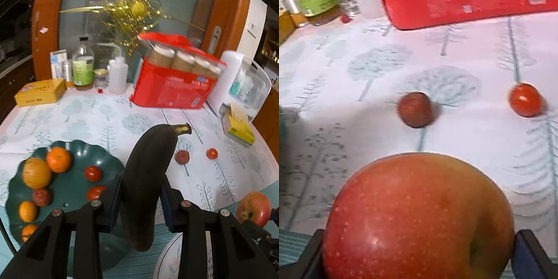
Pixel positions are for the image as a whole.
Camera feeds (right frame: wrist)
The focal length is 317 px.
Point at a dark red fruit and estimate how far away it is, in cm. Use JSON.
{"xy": [415, 109], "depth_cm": 27.3}
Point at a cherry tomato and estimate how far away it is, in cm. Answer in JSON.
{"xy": [526, 99], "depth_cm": 25.4}
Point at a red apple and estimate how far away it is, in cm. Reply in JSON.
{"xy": [417, 241], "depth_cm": 8.9}
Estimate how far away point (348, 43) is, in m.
0.459
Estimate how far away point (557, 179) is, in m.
0.217
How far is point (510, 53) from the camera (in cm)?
34.3
